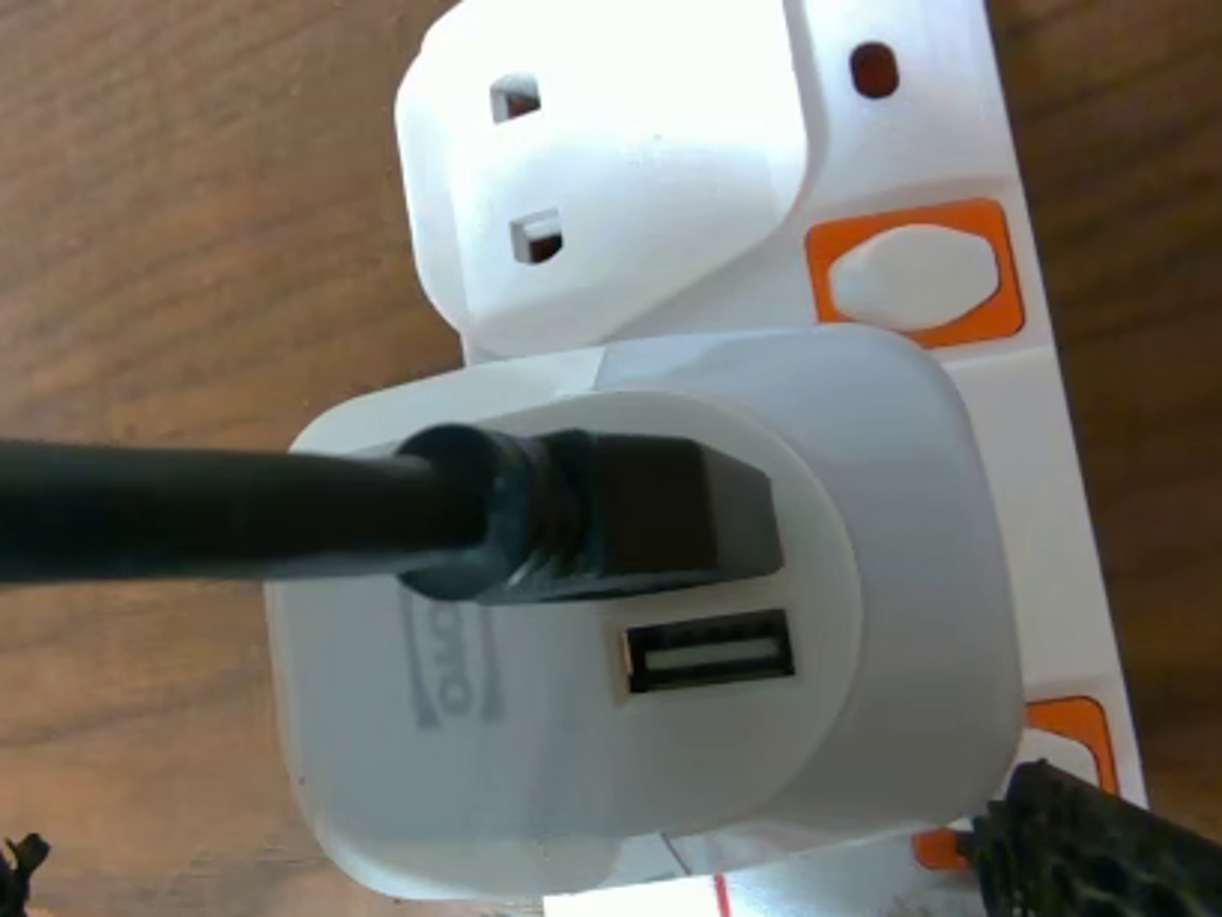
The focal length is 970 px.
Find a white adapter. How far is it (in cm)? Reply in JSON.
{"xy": [581, 745], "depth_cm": 8.2}
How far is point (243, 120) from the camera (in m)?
0.168
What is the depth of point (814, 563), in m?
0.075
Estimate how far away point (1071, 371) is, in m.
0.119
